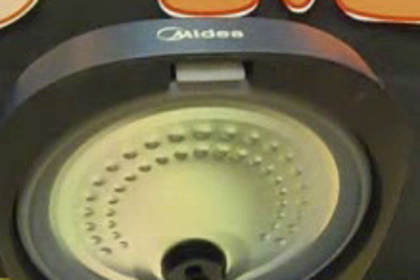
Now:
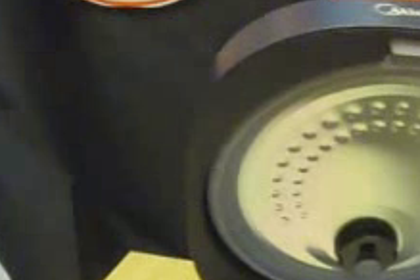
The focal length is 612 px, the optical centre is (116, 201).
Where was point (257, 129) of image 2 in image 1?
[57, 166]
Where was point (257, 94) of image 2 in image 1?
[51, 132]
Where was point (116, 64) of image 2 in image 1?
out of view
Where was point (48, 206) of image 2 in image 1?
out of view
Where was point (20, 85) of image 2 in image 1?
out of view
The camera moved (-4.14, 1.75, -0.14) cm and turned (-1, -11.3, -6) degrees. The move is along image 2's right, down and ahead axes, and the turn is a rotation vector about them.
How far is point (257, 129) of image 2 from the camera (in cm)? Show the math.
In image 1: (57, 166)
Lens distortion: too large to triangulate
Depth by eye: about 31.6 cm
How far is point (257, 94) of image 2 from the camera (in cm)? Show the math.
In image 1: (51, 132)
Lens distortion: too large to triangulate
Depth by eye: about 29.4 cm
